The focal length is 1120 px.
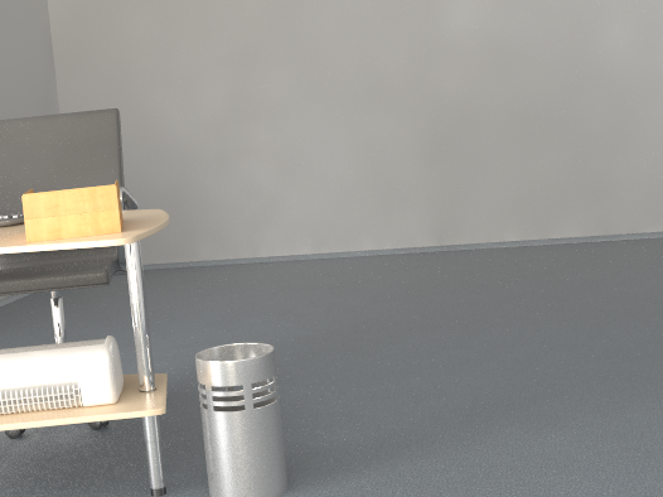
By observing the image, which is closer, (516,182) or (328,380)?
(328,380)

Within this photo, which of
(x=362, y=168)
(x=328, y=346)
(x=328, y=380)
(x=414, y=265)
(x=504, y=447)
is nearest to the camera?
(x=504, y=447)

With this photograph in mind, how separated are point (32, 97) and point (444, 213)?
106 inches

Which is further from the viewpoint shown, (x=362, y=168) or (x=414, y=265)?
(x=362, y=168)

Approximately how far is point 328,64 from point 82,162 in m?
3.22

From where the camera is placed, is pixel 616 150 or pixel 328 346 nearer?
pixel 328 346

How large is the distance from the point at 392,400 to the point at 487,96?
11.4 feet

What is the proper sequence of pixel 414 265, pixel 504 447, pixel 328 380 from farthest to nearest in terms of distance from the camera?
1. pixel 414 265
2. pixel 328 380
3. pixel 504 447

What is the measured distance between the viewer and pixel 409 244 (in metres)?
7.05

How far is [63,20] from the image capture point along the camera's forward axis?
23.8 ft

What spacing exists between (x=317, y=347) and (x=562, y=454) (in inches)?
66.0

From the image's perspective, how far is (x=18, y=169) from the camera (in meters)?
3.99

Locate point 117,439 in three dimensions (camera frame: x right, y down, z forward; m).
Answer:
(-0.68, 0.60, 3.54)

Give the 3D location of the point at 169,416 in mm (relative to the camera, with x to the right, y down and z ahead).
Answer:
(-542, 561, 3756)

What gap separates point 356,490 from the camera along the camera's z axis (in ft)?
9.61

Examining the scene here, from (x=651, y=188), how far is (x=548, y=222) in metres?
0.61

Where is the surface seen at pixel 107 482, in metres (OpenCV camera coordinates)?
(-0.63, 0.65, 3.14)

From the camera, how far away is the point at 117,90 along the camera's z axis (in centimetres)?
726

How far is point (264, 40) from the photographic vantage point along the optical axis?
277 inches

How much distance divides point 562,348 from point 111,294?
121 inches

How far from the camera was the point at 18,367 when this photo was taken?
2.80m

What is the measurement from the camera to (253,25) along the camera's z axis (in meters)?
7.02

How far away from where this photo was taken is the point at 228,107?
714 cm
